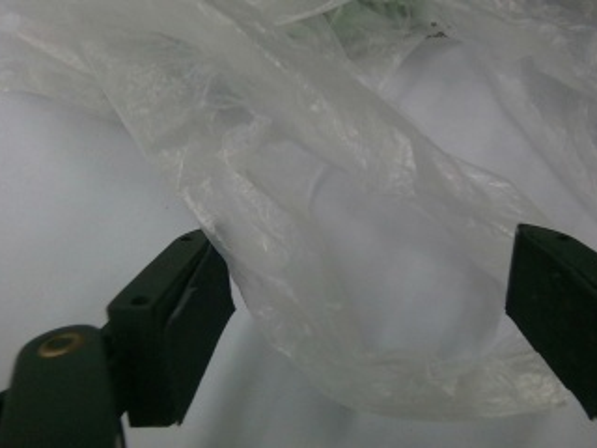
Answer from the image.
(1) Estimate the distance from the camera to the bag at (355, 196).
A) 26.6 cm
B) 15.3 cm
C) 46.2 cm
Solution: B)
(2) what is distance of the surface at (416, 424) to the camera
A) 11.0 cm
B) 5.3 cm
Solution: A)
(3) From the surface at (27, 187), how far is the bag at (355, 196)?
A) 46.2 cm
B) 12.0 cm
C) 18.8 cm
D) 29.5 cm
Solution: B)
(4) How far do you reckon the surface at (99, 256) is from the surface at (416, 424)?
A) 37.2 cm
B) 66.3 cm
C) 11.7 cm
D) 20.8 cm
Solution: C)
